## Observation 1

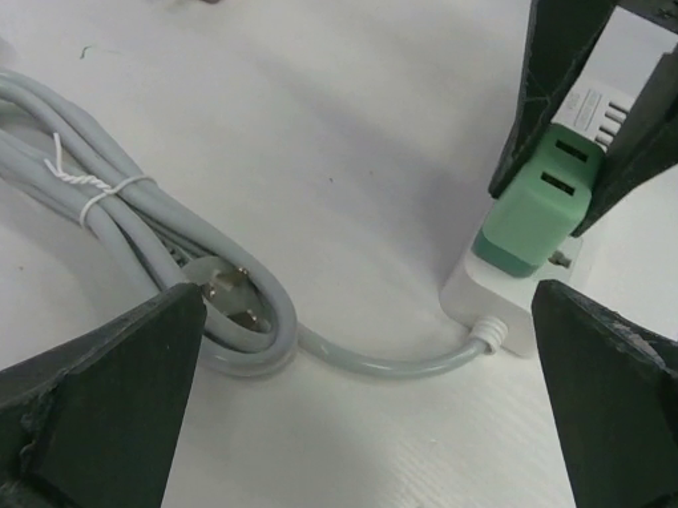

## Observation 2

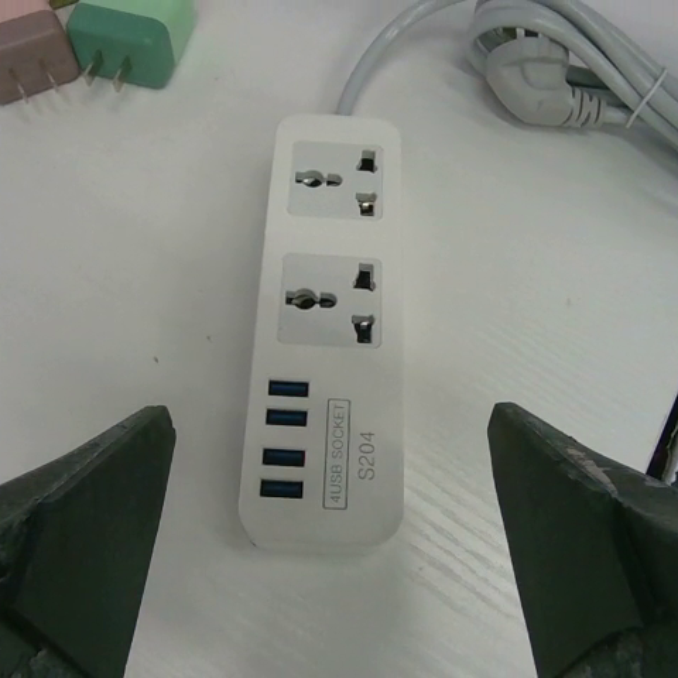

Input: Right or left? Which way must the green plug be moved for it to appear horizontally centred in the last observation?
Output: Right.
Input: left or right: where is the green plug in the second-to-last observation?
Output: Right.
